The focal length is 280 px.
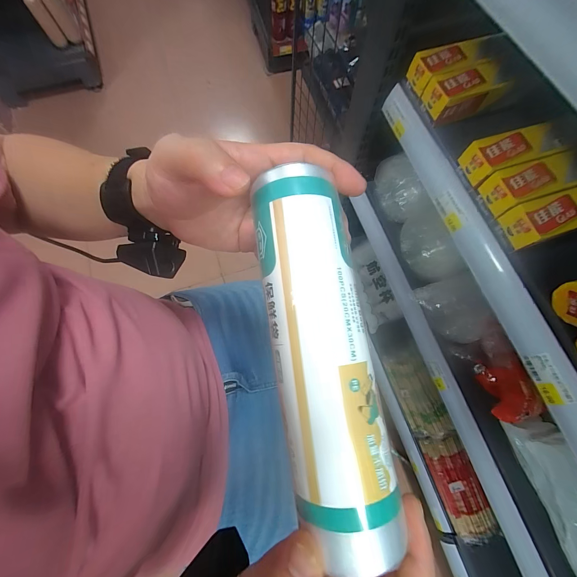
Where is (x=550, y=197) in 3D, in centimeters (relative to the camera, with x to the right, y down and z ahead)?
(30.6, -10.7, 32.3)

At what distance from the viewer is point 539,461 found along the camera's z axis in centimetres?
42.8

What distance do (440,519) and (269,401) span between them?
71.1 cm

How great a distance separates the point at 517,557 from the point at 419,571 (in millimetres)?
622

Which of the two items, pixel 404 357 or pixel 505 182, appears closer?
pixel 505 182

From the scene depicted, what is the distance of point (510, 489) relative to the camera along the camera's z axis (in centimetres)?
51.3

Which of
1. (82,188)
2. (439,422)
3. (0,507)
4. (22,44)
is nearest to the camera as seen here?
(0,507)

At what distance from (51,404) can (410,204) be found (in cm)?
65.9

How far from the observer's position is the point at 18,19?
111.3 centimetres

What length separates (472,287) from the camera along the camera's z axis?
0.47 metres

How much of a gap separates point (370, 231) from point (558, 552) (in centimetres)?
66.0

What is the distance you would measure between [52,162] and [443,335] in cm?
62.5

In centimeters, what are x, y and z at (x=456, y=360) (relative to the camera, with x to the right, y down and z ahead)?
(32.6, 13.9, 53.7)

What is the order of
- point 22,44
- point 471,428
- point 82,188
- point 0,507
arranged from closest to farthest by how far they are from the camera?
point 0,507
point 82,188
point 471,428
point 22,44

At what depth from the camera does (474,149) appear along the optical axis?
1.139ft

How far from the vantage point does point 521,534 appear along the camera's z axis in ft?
1.64

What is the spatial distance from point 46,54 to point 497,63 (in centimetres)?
177.5

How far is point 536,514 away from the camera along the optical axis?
18.98 inches

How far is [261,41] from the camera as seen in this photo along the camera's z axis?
141.8 cm

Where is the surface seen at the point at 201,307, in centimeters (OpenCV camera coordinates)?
(-14.8, 3.2, 46.7)

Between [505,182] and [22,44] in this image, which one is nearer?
[505,182]

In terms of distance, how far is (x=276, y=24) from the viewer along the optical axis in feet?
4.25

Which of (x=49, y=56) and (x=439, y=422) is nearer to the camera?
(x=439, y=422)
